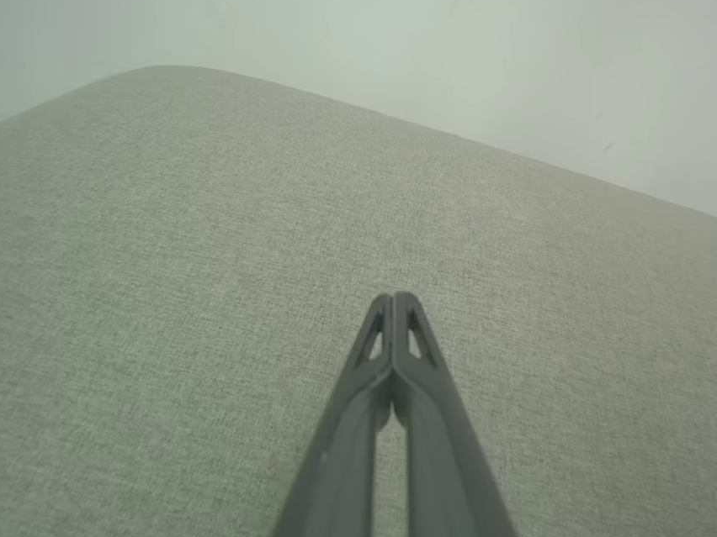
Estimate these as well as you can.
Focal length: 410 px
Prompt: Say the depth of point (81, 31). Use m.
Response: 0.624 metres

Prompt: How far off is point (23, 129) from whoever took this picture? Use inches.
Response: 11.6 inches

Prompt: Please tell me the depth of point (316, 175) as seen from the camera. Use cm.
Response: 29.2 centimetres

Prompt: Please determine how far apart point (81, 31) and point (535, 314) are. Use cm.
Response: 74.7 centimetres

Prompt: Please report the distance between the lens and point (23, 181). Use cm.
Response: 24.6 centimetres

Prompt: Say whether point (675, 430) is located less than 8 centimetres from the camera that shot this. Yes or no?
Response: no

